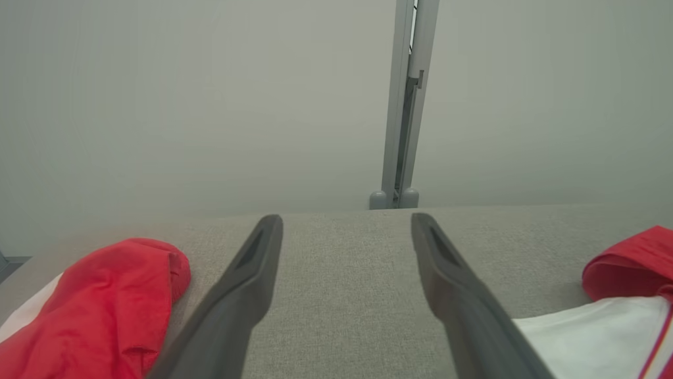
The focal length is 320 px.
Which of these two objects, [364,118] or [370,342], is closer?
[370,342]

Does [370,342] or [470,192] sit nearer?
[370,342]

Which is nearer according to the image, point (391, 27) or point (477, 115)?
point (391, 27)

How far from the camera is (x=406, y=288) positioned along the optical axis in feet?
1.019

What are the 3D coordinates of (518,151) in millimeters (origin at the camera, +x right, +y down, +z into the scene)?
(406, -86, 703)

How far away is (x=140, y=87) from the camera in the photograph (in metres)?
0.613

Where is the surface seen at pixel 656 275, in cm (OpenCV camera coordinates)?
(25.2, 6.7, 23.1)

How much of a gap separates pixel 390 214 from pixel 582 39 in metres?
0.527

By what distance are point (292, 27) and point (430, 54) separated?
257 mm

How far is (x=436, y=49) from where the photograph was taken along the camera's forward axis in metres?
0.600

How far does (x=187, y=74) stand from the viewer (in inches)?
23.80

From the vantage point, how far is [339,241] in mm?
387

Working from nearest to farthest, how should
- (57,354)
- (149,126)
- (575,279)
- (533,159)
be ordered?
(57,354)
(575,279)
(149,126)
(533,159)

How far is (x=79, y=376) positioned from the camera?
0.702ft

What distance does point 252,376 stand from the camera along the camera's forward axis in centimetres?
23.7

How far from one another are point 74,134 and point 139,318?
58.7 cm

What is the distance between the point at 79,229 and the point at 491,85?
971 mm

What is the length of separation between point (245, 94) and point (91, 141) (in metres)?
0.334

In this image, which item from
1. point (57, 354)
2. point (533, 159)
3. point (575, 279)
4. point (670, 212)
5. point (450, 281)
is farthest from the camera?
point (533, 159)

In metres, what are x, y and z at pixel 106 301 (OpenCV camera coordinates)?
(-0.188, 0.092, 0.264)

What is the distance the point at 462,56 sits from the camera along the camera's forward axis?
606mm

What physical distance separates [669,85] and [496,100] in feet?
1.242

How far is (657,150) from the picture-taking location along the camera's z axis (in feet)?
2.297
